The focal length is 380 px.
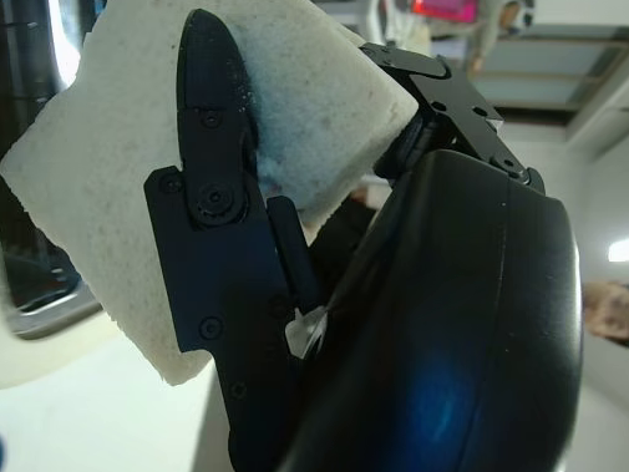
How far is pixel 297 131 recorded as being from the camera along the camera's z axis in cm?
10.0

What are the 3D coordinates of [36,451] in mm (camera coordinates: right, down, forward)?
(-251, 195, 335)

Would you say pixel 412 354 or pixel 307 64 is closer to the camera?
pixel 412 354

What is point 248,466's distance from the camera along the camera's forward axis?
70 millimetres

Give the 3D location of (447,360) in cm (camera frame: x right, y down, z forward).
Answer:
(2.0, 1.9, 5.7)

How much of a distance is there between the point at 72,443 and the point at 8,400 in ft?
0.363

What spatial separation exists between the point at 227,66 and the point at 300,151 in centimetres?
2.7

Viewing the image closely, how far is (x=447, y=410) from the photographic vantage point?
0.054 meters

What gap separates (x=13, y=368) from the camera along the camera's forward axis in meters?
0.144

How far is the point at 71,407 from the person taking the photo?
36.4 cm

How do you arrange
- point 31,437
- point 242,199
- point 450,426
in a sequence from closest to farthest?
1. point 450,426
2. point 242,199
3. point 31,437

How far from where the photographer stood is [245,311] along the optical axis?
0.242 feet

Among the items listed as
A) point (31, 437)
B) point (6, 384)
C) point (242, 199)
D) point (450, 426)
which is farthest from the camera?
point (31, 437)

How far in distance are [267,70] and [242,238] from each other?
0.049 metres

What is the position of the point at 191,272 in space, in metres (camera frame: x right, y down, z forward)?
(-0.025, 0.007, 0.076)

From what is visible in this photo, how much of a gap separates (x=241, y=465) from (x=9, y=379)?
0.129 meters

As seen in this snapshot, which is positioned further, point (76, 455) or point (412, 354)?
point (76, 455)

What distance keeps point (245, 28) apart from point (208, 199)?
0.052m

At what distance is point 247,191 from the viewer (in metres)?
0.079

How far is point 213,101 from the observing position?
0.082m

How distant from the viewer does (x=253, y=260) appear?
0.247 feet

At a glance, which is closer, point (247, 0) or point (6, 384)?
point (247, 0)
